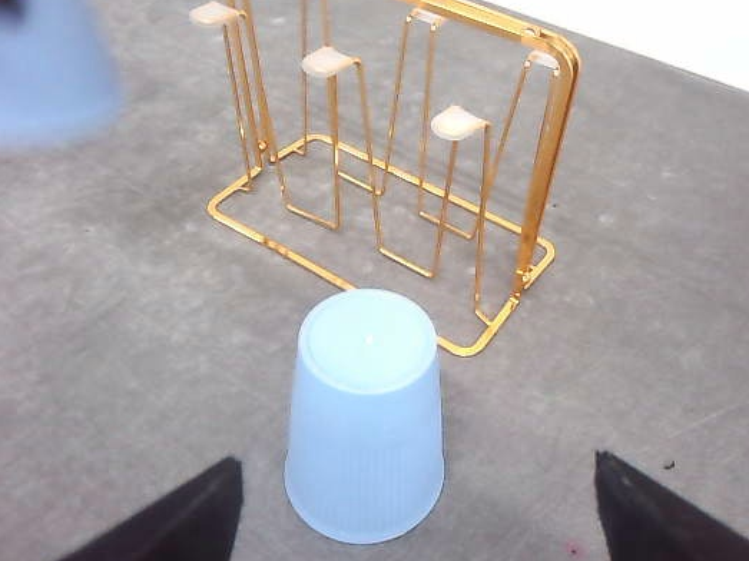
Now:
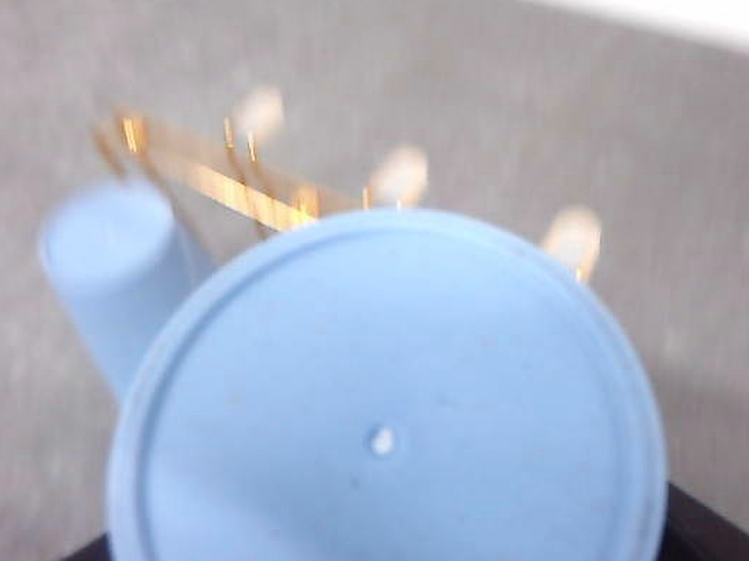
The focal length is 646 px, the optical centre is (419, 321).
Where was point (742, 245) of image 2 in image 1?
[661, 171]
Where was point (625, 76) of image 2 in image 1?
[583, 64]
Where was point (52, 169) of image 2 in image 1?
[105, 48]
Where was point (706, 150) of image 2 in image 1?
[640, 115]
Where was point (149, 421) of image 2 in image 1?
moved
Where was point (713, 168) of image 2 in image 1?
[644, 125]
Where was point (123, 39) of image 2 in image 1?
out of view
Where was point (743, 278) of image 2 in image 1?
[660, 189]
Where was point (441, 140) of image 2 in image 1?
[438, 80]
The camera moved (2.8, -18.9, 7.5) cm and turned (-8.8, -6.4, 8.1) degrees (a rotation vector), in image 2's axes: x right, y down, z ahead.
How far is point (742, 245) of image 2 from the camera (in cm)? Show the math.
Same point in image 1: (661, 171)
Lens distortion: small
Without the rotation = (661, 171) rotated by (8.8, 6.4, -8.1) degrees = (729, 9)
Shift in y = 9 - 245 = -236 px
Pixels from centre = 9 - 321 = -312 px
Depth = (focal length * move down - pixels from centre * move ahead) / shift = (646 * (-18.9) - (-312) * 7.5) / (-236) = (-12209.4 - (-2340)) / (-236) = -9869.4 / (-236) = 41.8 cm
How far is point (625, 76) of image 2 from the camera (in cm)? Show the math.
Same point in image 1: (583, 64)
Lens distortion: small
Without the rotation = (583, 64) rotated by (8.8, 6.4, -8.1) degrees = (629, -100)
Shift in y = -100 - 76 = -176 px
Pixels from centre = -100 - 321 = -421 px
Depth = (focal length * move down - pixels from centre * move ahead) / shift = (646 * (-18.9) - (-421) * 7.5) / (-176) = (-12209.4 - (-3157.5)) / (-176) = -9051.9 / (-176) = 51.4 cm
